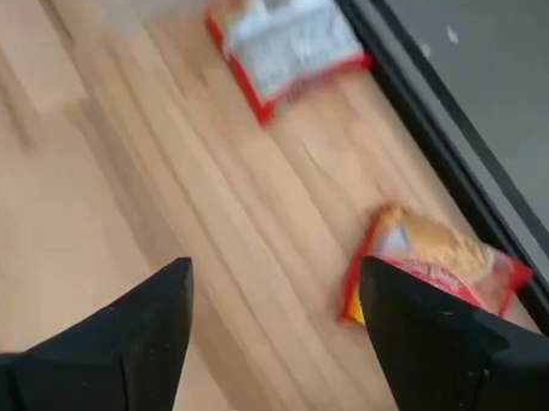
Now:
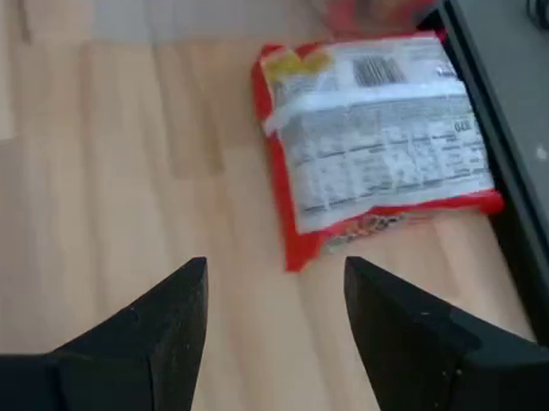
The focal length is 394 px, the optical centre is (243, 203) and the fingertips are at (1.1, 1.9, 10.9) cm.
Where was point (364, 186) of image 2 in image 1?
[287, 65]
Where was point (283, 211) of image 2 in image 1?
[248, 95]
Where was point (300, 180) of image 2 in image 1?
[252, 73]
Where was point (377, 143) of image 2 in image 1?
[287, 41]
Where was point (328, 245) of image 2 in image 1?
[278, 107]
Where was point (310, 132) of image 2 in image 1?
[248, 44]
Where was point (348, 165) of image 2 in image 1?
[275, 56]
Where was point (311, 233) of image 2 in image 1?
[267, 104]
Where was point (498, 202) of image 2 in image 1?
[367, 57]
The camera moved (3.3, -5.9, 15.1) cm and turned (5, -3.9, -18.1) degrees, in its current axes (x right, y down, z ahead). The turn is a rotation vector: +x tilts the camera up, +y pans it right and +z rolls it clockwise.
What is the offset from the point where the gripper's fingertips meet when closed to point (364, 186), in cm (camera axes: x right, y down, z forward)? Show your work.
In image 1: (287, 65)
Lens distortion: small
Corrected for the turn = (287, 65) rotated by (-5, 3.9, 18.1) degrees = (348, 125)
Parallax in y = 125 − 186 = -61 px
Pixels from centre = 125 − 203 = -78 px
Depth = (focal length × move down − pixels from centre × move ahead) ÷ parallax = (394 × (-5.9) − (-78) × 15.1) ÷ (-61) = (-2324.6 − (-1177.8)) ÷ (-61) = -1146.8 ÷ (-61) = 18.8 cm
Right of the camera = (x − centre x) × depth ÷ focal length = (364 − 243) × 18.8 ÷ 394 = 5.8 cm
Down from the camera = (y − centre y) × depth ÷ focal length = (186 − 203) × 18.8 ÷ 394 = -0.8 cm
Offset = (right, down, depth) − fingertips = (5.8, -0.8, 18.8) − (1.1, 1.9, 10.9) = (4.7, -2.7, 7.9) cm
Would closing now pinch that exact spot? no
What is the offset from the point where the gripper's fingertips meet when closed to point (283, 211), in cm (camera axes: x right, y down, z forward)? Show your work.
In image 1: (248, 95)
Lens distortion: small
Corrected for the turn = (248, 95) rotated by (-5, 3.9, 18.1) degrees = (302, 141)
Parallax in y = 141 − 211 = -70 px
Pixels from centre = 141 − 203 = -62 px
Depth = (focal length × move down − pixels from centre × move ahead) ÷ parallax = (394 × (-5.9) − (-62) × 15.1) ÷ (-70) = (-2324.6 − (-936.2)) ÷ (-70) = -1388.4 ÷ (-70) = 19.8 cm
Right of the camera = (x − centre x) × depth ÷ focal length = (283 − 243) × 19.8 ÷ 394 = 2.0 cm
Down from the camera = (y − centre y) × depth ÷ focal length = (211 − 203) × 19.8 ÷ 394 = 0.4 cm
Offset = (right, down, depth) − fingertips = (2.0, 0.4, 19.8) − (1.1, 1.9, 10.9) = (0.9, -1.5, 8.9) cm
Would closing now pinch that exact spot? no
